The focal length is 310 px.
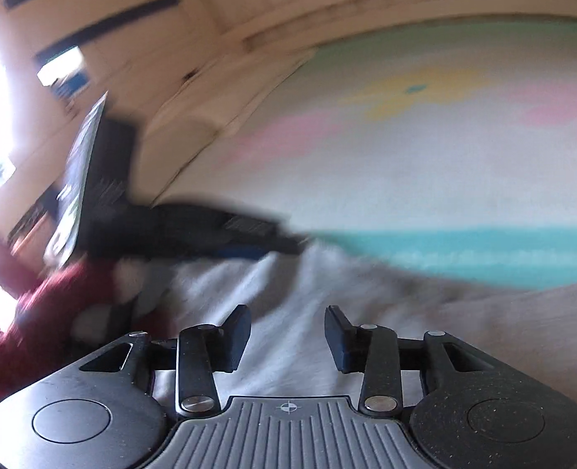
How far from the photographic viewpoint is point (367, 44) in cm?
95.6

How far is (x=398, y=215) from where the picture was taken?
326mm

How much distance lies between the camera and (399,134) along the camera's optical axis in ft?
1.471

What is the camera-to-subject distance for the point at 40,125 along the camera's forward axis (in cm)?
70.1

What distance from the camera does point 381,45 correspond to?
885mm

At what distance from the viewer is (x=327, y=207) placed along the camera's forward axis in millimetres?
391

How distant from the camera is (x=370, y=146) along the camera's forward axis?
460mm

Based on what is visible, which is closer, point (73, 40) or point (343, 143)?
point (343, 143)

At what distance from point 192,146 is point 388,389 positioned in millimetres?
858

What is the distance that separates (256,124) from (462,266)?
64.5 centimetres

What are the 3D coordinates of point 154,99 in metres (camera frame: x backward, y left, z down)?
(-1.017, 0.504, -0.513)

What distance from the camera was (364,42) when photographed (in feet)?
3.240

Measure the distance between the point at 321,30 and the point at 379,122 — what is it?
0.915 m

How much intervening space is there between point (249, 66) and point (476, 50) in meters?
0.792

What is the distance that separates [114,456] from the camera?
0.122ft

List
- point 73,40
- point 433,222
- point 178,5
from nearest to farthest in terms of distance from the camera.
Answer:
1. point 433,222
2. point 73,40
3. point 178,5

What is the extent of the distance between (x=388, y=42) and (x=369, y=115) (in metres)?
0.593

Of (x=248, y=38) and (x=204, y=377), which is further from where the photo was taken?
(x=248, y=38)

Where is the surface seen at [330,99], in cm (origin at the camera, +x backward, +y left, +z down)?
(-67.9, -9.7, -31.7)

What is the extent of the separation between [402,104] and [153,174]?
642 mm

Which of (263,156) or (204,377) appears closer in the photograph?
(204,377)

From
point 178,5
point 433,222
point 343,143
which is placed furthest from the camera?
point 178,5

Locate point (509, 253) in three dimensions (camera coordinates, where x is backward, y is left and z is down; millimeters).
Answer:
(-227, -197, 16)
